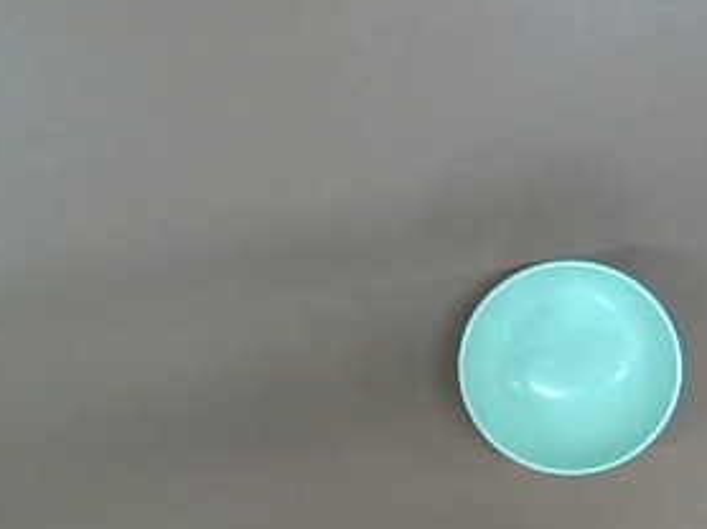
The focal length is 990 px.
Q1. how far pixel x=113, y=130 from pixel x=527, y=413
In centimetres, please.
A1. distance from pixel x=113, y=130 to pixel x=527, y=413 is roughly 32.2 centimeters

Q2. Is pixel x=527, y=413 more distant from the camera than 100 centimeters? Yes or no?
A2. no

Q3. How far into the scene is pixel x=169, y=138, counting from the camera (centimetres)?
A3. Pixel x=169, y=138 appears at a camera distance of 65.6 centimeters.

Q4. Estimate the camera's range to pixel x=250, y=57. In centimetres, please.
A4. The image puts pixel x=250, y=57 at a depth of 63.3 centimeters.

